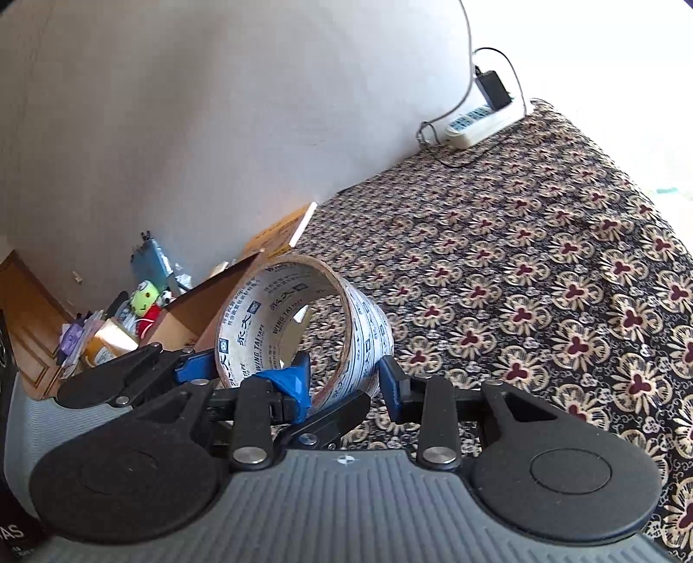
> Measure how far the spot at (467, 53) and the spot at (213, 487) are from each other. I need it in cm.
67.5
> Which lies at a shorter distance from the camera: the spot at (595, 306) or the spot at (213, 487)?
spot at (213, 487)
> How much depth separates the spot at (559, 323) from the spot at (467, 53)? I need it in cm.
27.2
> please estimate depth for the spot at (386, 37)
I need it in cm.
47.8
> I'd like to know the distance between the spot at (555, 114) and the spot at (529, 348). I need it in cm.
42.2
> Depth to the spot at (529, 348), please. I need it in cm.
19.9
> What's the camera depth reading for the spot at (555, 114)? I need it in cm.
38.8
